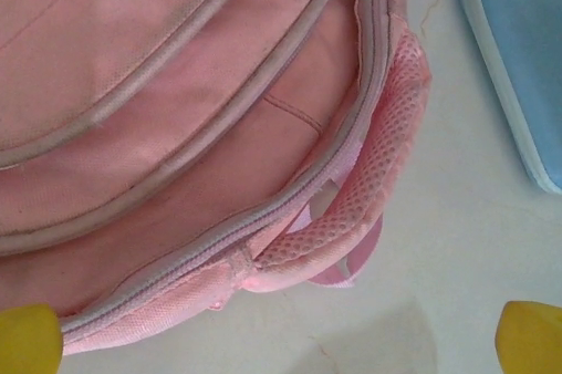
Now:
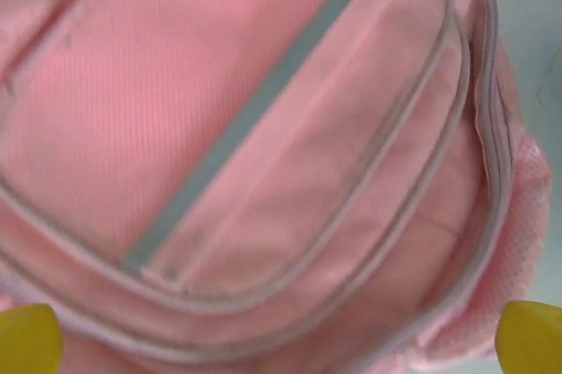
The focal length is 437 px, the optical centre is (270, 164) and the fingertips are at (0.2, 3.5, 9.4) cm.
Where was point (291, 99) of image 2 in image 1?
out of view
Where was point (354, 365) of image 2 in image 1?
[156, 270]
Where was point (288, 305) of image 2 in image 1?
[76, 187]
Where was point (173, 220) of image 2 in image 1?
out of view
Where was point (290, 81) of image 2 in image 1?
out of view
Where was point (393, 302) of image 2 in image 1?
[227, 201]
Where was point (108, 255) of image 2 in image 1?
out of view
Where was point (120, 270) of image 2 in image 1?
out of view
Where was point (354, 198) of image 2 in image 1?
[181, 41]
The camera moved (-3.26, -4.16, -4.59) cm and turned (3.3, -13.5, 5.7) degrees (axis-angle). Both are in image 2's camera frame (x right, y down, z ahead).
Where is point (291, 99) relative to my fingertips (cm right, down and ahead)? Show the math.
Same point in image 1: out of view, so can't triangulate
Depth ≈ 18.7 cm
Right of the camera = (x - centre x) * depth / focal length = (291 - 270) * 18.7 / 437 = 0.9 cm
Down from the camera = (y - centre y) * depth / focal length = (99 - 164) * 18.7 / 437 = -2.8 cm
From the fingertips = (right, down, depth) - fingertips = (0.9, -2.8, 18.7) - (0.2, 3.5, 9.4) = (0.7, -6.3, 9.3) cm
Is that point where the fingertips would close? no
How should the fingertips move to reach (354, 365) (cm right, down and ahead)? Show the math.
Same point in image 1: (156, 270)
Lens distortion: small
With the camera's turn undone = (156, 270) rotated by (-3.3, 13.5, -5.7) degrees = (272, 299)
Parallax in x = 272 - 354 = -82 px
Pixels from centre = 272 - 270 = 2 px
Depth = (focal length * move right - pixels from centre * move ahead) / parallax = (437 * (-3.26) - 2 * (-4.59)) / (-82) = (-1424.62 - (-9.18)) / (-82) = -1415.44 / (-82) = 17.3 cm
Right of the camera = (x - centre x) * depth / focal length = (354 - 270) * 17.3 / 437 = 3.3 cm
Down from the camera = (y - centre y) * depth / focal length = (365 - 164) * 17.3 / 437 = 8.0 cm
From the fingertips = (right, down, depth) - fingertips = (3.3, 8.0, 17.3) - (0.2, 3.5, 9.4) = (3.1, 4.5, 7.9) cm
Is that point where the fingertips would close? no
